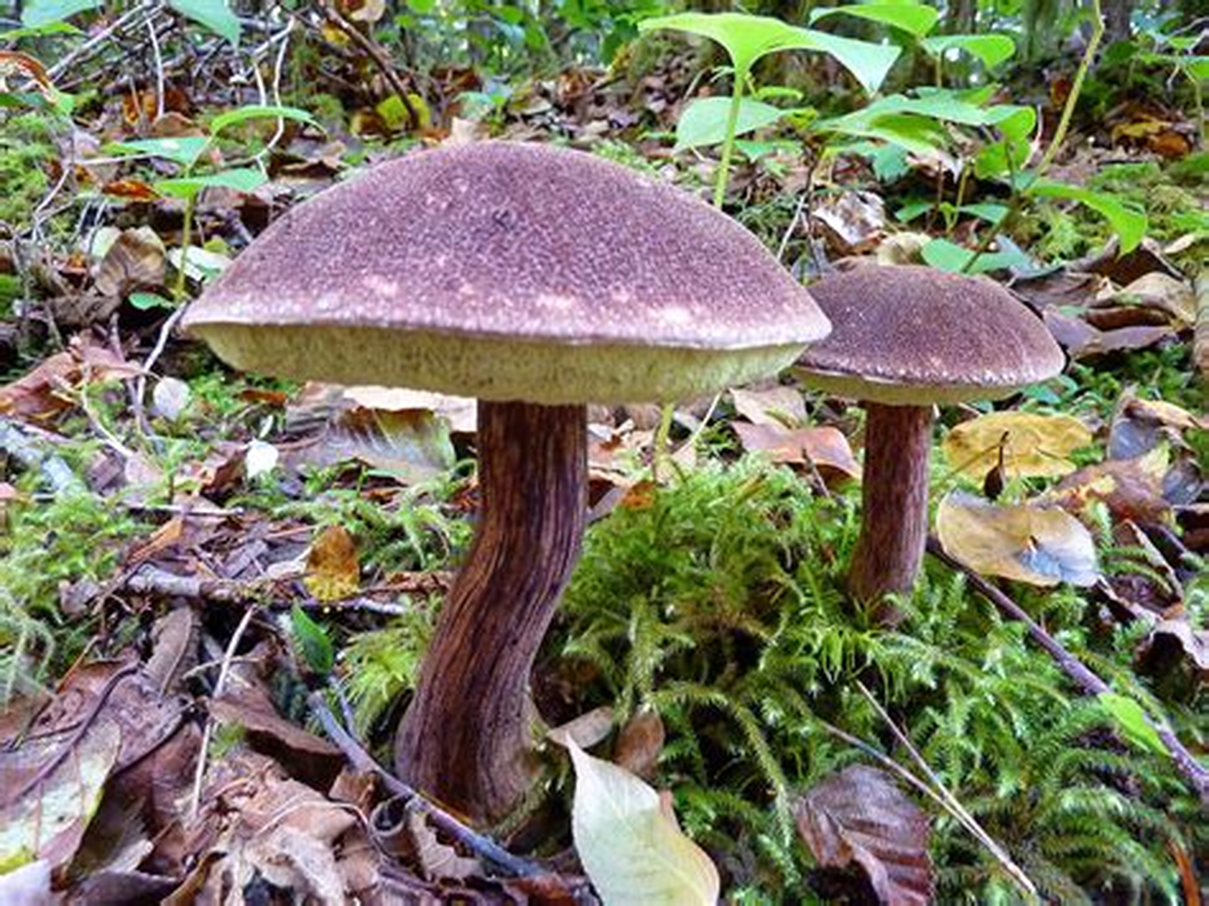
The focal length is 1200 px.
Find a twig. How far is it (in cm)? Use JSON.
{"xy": [266, 585], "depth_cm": 27.7}
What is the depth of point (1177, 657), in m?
0.256
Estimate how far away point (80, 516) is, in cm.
30.1
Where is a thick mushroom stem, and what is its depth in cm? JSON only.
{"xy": [498, 613], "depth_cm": 22.3}
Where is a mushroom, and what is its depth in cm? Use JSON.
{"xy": [529, 358], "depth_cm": 17.2}
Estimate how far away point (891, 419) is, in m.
0.258
